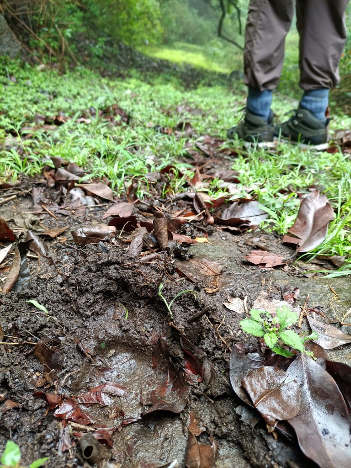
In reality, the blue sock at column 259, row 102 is 0.11 m wide.
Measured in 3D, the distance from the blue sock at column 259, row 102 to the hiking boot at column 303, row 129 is 0.20 m.
